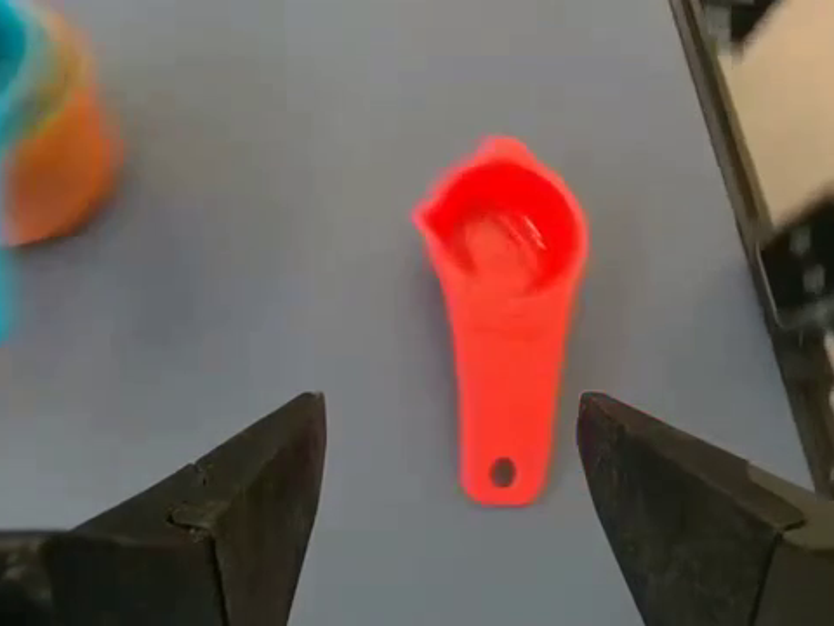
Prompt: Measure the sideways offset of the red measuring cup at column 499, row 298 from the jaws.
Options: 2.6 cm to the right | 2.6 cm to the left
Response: 2.6 cm to the right

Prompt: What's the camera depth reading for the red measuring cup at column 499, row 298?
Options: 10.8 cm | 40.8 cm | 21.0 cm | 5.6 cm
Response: 21.0 cm

